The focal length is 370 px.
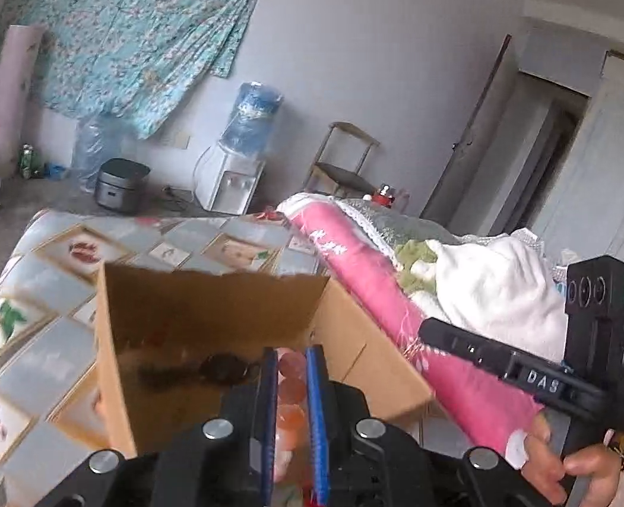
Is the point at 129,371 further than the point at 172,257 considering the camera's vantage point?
No

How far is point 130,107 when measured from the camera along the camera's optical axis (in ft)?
5.525

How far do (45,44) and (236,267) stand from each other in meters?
1.728

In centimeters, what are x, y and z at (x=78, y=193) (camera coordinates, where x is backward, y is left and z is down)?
(-154.9, 116.4, -31.7)

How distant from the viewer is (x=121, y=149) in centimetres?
170.3

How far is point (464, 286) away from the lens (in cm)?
71.2

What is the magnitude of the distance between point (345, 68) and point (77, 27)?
5.188 feet

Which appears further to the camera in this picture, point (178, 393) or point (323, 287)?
point (323, 287)

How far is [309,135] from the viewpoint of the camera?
2230 mm

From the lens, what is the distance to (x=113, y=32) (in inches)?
55.61

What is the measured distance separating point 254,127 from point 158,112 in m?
0.536

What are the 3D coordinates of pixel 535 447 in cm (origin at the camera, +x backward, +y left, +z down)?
(-19.5, -16.2, 13.3)

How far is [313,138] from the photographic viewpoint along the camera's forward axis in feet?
7.386

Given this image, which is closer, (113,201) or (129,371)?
(129,371)

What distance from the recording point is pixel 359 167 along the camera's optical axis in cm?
250.2

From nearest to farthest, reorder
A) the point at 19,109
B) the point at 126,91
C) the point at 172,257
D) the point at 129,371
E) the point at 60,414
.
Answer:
the point at 60,414 → the point at 129,371 → the point at 172,257 → the point at 19,109 → the point at 126,91

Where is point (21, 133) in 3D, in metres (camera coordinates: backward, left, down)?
(-1.420, 1.534, -0.674)

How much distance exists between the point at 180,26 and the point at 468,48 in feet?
6.797

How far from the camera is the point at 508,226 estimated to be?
3519 mm

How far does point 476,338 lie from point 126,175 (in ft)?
5.472

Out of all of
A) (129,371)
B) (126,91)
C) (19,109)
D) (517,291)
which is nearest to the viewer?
(129,371)

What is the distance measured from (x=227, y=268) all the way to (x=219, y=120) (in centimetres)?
159.2

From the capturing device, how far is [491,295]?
2.277 ft
